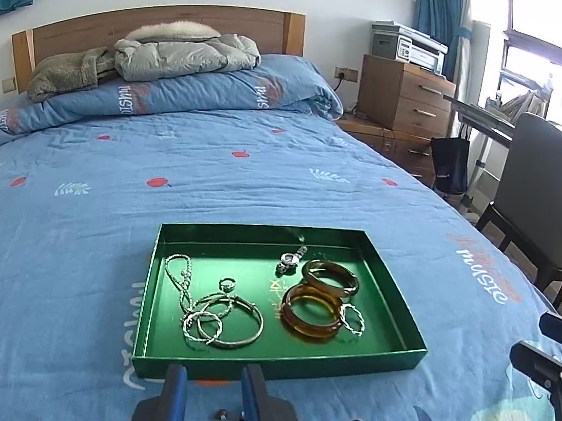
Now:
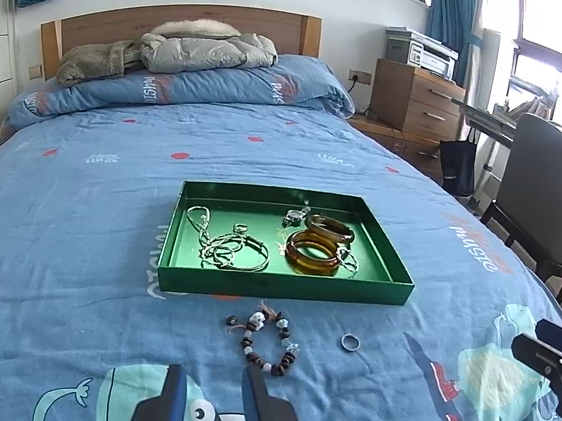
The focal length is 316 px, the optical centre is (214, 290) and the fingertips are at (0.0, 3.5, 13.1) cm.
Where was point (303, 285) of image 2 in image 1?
[303, 363]
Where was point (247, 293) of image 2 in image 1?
[237, 377]
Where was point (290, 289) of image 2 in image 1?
[287, 368]
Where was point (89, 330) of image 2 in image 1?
out of view
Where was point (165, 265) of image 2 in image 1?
[142, 344]
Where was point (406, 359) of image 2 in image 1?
out of view
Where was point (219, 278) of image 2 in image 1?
[205, 360]
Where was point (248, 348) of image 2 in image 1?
out of view
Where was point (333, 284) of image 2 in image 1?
[337, 363]
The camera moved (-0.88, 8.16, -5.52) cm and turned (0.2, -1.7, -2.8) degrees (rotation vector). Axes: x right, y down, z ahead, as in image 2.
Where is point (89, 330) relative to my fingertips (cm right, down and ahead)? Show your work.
In image 1: out of view, so can't triangulate
Estimated depth ≈ 30.5 cm
Right of the camera ≈ -12.9 cm
Down from the camera ≈ 4.1 cm
Offset = (right, down, depth) - fingertips = (-12.9, 4.1, 30.5) - (0.0, 3.5, 13.1) = (-12.9, 0.6, 17.4) cm
Between the fingers? no
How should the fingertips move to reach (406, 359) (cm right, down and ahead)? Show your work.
In image 1: out of view, so can't triangulate
Estimated depth ≈ 28.5 cm
Right of the camera ≈ 20.4 cm
Down from the camera ≈ 7.4 cm
Offset = (right, down, depth) - fingertips = (20.4, 7.4, 28.5) - (0.0, 3.5, 13.1) = (20.4, 3.9, 15.4) cm
Between the fingers? no
